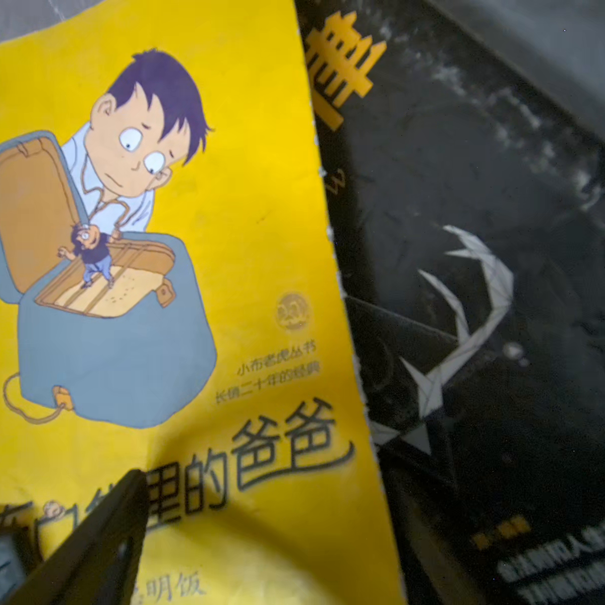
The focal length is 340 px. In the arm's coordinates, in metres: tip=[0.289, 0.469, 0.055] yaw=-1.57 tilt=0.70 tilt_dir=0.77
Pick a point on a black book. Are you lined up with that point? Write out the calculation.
Black book: pixel (526, 314)
Where the gripper would land if lowered straight down: (260, 487)
Error right in the picture ~ 0.063 m
Error up in the picture ~ 0.045 m
Picture right, in the arm's axes = (cos(yaw), sin(yaw)) = (cos(-1.57), sin(-1.57)) = (0.001, -1.000)
Picture up, in the arm's axes = (-sin(yaw), cos(yaw)) = (1.000, 0.001)
Move = error right * picture right + error up * picture up = 0.063 * (0.001, -1.000) + 0.045 * (1.000, 0.001) = (0.045, -0.063) m
Target = tip + move = (0.289, 0.469) + (0.045, -0.063) = (0.334, 0.406) m
Distance to move = sqrt(0.045**2 + (-0.063)**2) = 0.077 m
Lined up (within 0.02 m)? 0.077 >= 0.02, so no
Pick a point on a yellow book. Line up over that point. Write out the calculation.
Yellow book: pixel (106, 262)
Where the gripper would land if lowered straight down: (260, 487)
Error right in the picture ~ -0.049 m
Error up in the picture ~ 0.060 m
Picture right, in the arm's axes = (cos(yaw), sin(yaw)) = (cos(-1.57), sin(-1.57)) = (0.001, -1.000)
Picture up, in the arm's axes = (-sin(yaw), cos(yaw)) = (1.000, 0.001)
Move = error right * picture right + error up * picture up = -0.049 * (0.001, -1.000) + 0.060 * (1.000, 0.001) = (0.060, 0.049) m
Target = tip + move = (0.289, 0.469) + (0.060, 0.049) = (0.349, 0.518) m
Distance to move = sqrt(0.060**2 + 0.049**2) = 0.077 m
Already lined up (within 0.02 m)? 0.077 >= 0.02, so no
